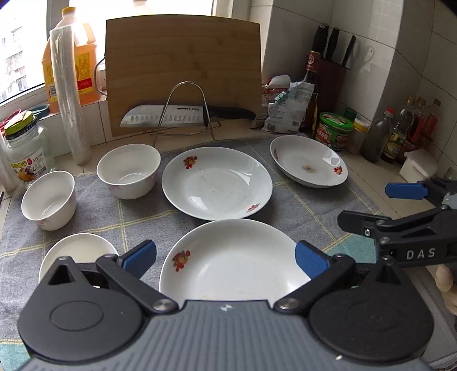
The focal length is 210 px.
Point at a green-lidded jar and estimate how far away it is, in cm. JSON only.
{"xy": [334, 129], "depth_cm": 50.1}
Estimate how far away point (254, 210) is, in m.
0.309
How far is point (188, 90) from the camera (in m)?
0.405
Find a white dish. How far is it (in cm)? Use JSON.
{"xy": [210, 183], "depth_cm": 37.9}
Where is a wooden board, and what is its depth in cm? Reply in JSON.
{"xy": [151, 53], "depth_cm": 34.0}
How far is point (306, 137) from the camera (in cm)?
49.7
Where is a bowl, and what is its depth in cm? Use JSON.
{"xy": [127, 169], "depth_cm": 36.5}
